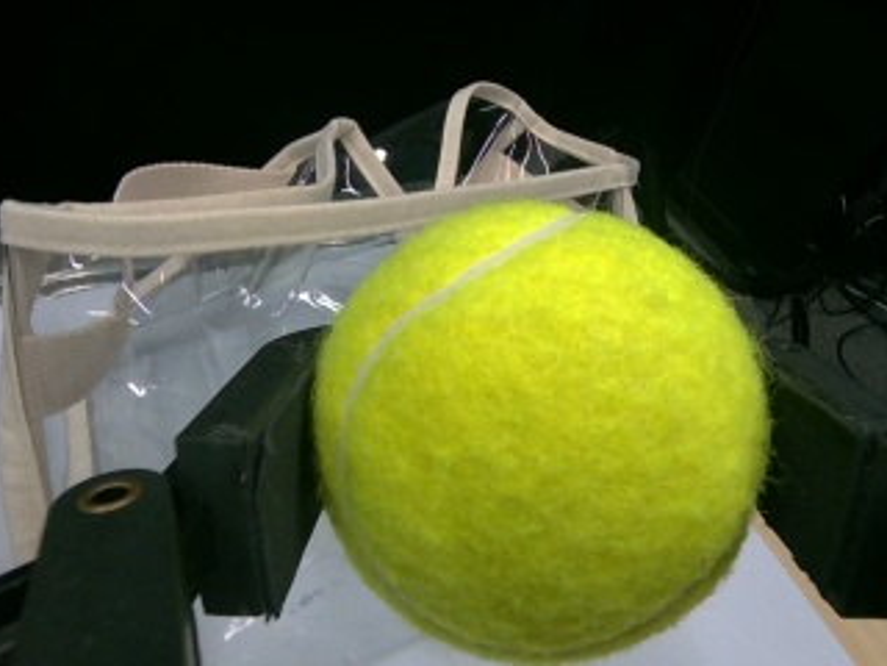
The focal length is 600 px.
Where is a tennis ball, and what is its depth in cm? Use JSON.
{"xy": [541, 417], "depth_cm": 6.6}
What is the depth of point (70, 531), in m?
0.058
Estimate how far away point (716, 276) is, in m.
1.571
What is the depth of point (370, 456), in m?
0.073
